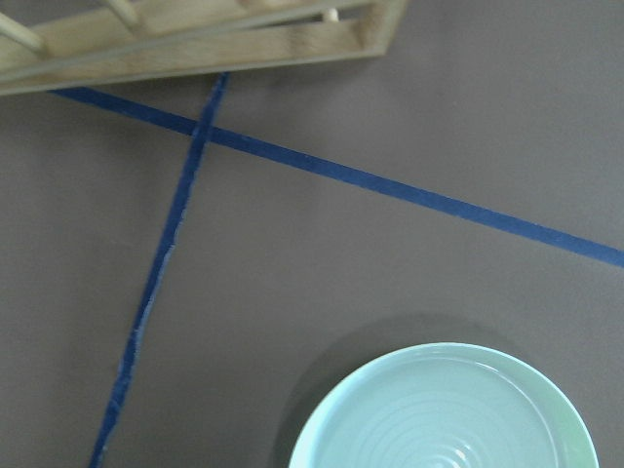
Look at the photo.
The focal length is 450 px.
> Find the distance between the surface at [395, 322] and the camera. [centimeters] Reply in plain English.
Looking through the camera, the surface at [395, 322] is about 28.7 cm away.
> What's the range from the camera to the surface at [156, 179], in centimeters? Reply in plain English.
The depth of the surface at [156, 179] is 28.4 cm.
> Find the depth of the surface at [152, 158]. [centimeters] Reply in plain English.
Relative to the camera, the surface at [152, 158] sits at a depth of 28.4 cm.
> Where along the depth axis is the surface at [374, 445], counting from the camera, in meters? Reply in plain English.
Relative to the camera, the surface at [374, 445] sits at a depth of 0.287 m.
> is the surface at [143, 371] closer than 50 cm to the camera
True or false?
true
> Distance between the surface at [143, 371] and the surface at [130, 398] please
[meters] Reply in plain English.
A string stretched from the surface at [143, 371] to the surface at [130, 398] would measure 0.019 m.
